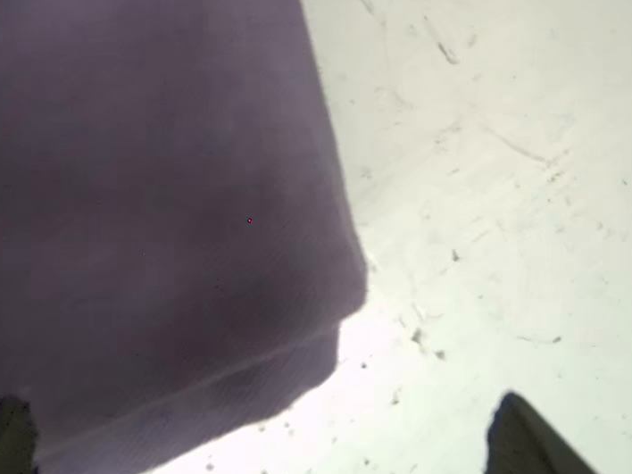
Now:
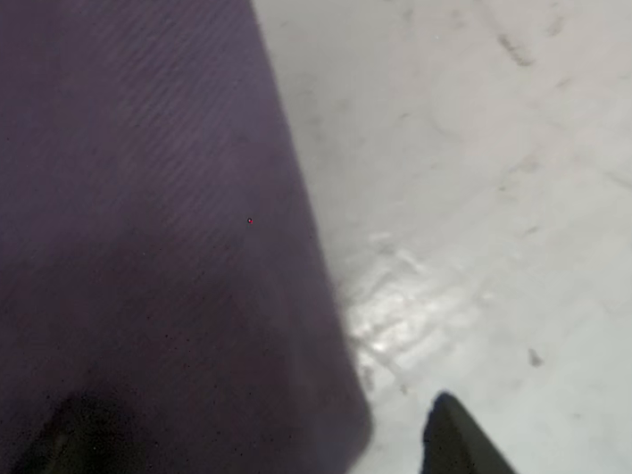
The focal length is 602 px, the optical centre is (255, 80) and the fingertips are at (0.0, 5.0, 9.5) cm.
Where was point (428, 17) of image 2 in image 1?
[395, 27]
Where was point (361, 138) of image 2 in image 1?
[352, 100]
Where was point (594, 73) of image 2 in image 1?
[495, 72]
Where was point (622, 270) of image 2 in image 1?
[509, 203]
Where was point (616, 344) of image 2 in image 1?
[505, 251]
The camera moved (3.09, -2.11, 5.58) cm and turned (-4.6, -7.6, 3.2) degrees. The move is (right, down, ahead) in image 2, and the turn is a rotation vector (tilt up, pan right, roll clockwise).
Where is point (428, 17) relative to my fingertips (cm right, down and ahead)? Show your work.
Match in image 1: (395, 27)
Lens distortion: small
Without the rotation = (395, 27) rotated by (4.6, 7.6, -3.2) degrees = (480, -36)
Shift in y = -36 − 17 = -53 px
Pixels from centre = -36 − 80 = -116 px
Depth = (focal length × move down − pixels from centre × move ahead) / shift = (602 × (-2.11) − (-116) × 5.58) / (-53) = (-1270.22 − (-647.28)) / (-53) = -622.94 / (-53) = 11.8 cm
Right of the camera = (x − centre x) × depth / focal length = (428 − 255) × 11.8 / 602 = 3.4 cm
Down from the camera = (y − centre y) × depth / focal length = (17 − 80) × 11.8 / 602 = -1.2 cm
Offset = (right, down, depth) − fingertips = (3.4, -1.2, 11.8) − (0.0, 5.0, 9.5) = (3.4, -6.2, 2.3) cm
Between the fingers? no
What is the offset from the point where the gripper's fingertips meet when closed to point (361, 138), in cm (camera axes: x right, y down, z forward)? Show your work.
Match in image 1: (352, 100)
Lens distortion: small
Without the rotation = (352, 100) rotated by (4.6, 7.6, -3.2) degrees = (436, 44)
Shift in y = 44 − 138 = -94 px
Pixels from centre = 44 − 80 = -36 px
Depth = (focal length × move down − pixels from centre × move ahead) / shift = (602 × (-2.11) − (-36) × 5.58) / (-94) = (-1270.22 − (-200.88)) / (-94) = -1069.34 / (-94) = 11.4 cm
Right of the camera = (x − centre x) × depth / focal length = (361 − 255) × 11.4 / 602 = 2.0 cm
Down from the camera = (y − centre y) × depth / focal length = (138 − 80) × 11.4 / 602 = 1.1 cm
Offset = (right, down, depth) − fingertips = (2.0, 1.1, 11.4) − (0.0, 5.0, 9.5) = (2.0, -3.9, 1.9) cm
Between the fingers? no
